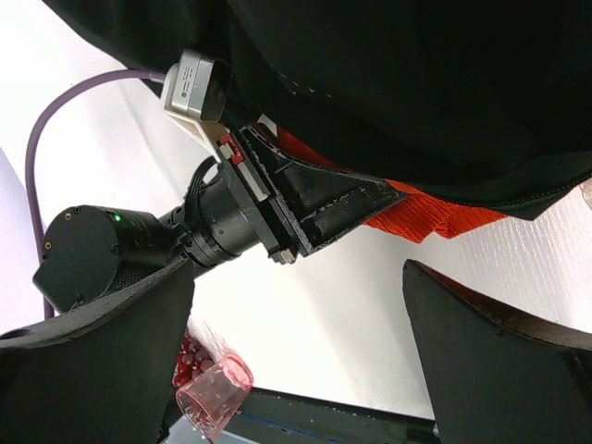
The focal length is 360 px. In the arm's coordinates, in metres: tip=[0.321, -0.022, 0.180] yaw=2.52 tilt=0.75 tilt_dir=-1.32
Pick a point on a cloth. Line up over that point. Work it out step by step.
Cloth: pixel (416, 221)
Where the gripper would land: (427, 170)
Gap right in the image ≈ 0.009 m, after correcting for the viewing angle (in raw pixels, the point is left of the landing spot)
Gap up in the image ≈ -0.024 m
Image right, in the arm's axes = (cos(yaw), sin(yaw)) = (cos(2.52), sin(2.52)) = (-0.813, 0.582)
Image up, in the arm's axes = (-sin(yaw), cos(yaw)) = (-0.582, -0.813)
Move = gap right × image right + gap up × image up = 0.009 × (-0.813, 0.582) + (-0.024) × (-0.582, -0.813) = (0.007, 0.025) m
New position = tip + move = (0.321, -0.022) + (0.007, 0.025) = (0.328, 0.003) m
Length of the move = √(0.007² + 0.025²) = 0.026 m
Lined up before moving (within 0.02 m)? 0.026 ≥ 0.02, so no
